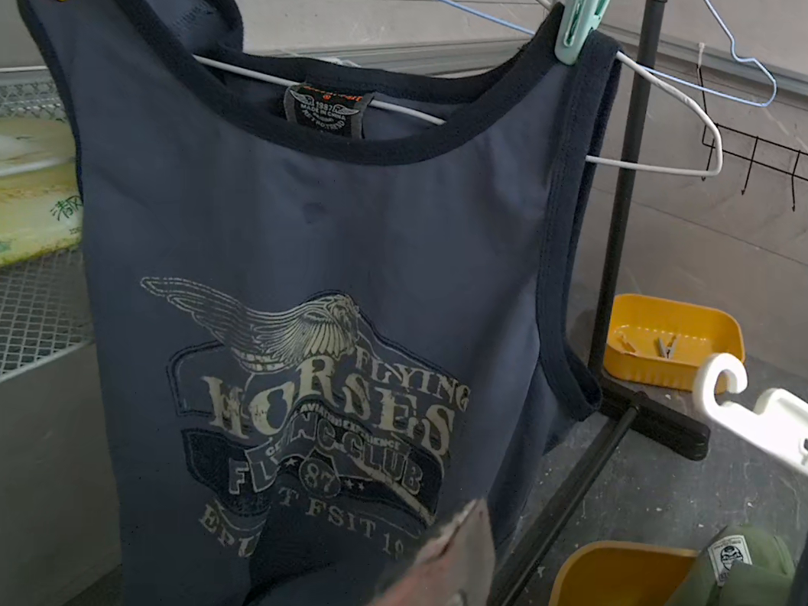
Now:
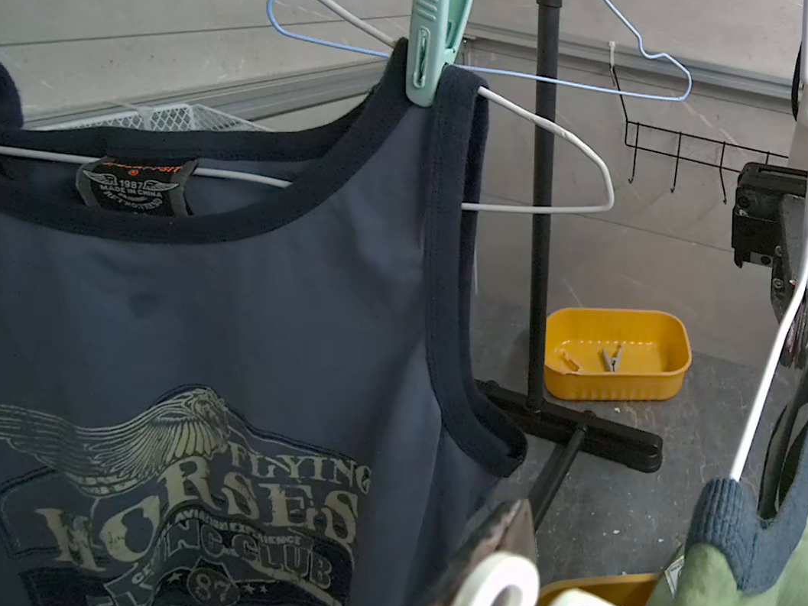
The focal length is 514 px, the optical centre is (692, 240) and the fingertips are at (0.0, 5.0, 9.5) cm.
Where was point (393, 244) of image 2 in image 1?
[523, 185]
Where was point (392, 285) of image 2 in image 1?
[517, 221]
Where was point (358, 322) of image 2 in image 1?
[481, 253]
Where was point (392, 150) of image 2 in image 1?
[535, 100]
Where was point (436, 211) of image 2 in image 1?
[564, 158]
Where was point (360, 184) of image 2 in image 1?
[503, 128]
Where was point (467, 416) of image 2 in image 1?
[559, 354]
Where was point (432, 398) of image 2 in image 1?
[534, 330]
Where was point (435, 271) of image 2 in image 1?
[555, 213]
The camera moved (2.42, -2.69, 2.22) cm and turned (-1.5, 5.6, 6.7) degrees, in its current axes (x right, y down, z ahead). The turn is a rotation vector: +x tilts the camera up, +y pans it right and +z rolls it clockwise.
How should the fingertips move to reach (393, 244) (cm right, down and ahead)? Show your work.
In image 1: (523, 185)
Lens distortion: small
Without the rotation = (523, 185) rotated by (1.5, -5.6, -6.7) degrees = (458, 193)
Shift in x = 458 − 393 = 65 px
Pixels from centre = 458 − 692 = -234 px
Depth = (focal length × move right − pixels from centre × move ahead) / shift = (514 × 2.42 − (-234) × 2.22) / 65 = (1243.88 − (-519.48)) / 65 = 1763.36 / 65 = 27.1 cm
Right of the camera = (x − centre x) × depth / focal length = (393 − 692) × 27.1 / 514 = -15.8 cm
Down from the camera = (y − centre y) × depth / focal length = (244 − 240) × 27.1 / 514 = 0.2 cm
From the fingertips = (right, down, depth) − fingertips = (-15.8, 0.2, 27.1) − (0.0, 5.0, 9.5) = (-15.8, -4.8, 17.6) cm
If I closed now, would that point be between the fingertips? no
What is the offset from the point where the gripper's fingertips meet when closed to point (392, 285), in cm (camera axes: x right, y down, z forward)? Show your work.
In image 1: (517, 221)
Lens distortion: small
Without the rotation = (517, 221) rotated by (1.5, -5.6, -6.7) degrees = (457, 231)
Shift in x = 457 − 392 = 65 px
Pixels from centre = 457 − 692 = -235 px
Depth = (focal length × move right − pixels from centre × move ahead) / shift = (514 × 2.42 − (-235) × 2.22) / 65 = (1243.88 − (-521.7)) / 65 = 1765.58 / 65 = 27.2 cm
Right of the camera ≈ -16.0 cm
Down from the camera ≈ 2.2 cm
From the fingertips = (right, down, depth) − fingertips = (-16.0, 2.2, 27.2) − (0.0, 5.0, 9.5) = (-16.0, -2.8, 17.7) cm
If I closed now, would that point be between the fingertips? no
